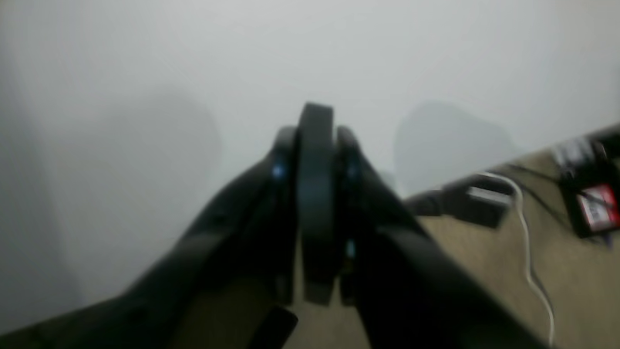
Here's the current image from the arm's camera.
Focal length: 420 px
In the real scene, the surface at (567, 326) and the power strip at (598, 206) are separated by 14.0 in, point to point.
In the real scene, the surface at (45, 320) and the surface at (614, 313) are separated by 42.5 in, point to point.
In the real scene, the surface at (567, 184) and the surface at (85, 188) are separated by 32.1 in, point to point.
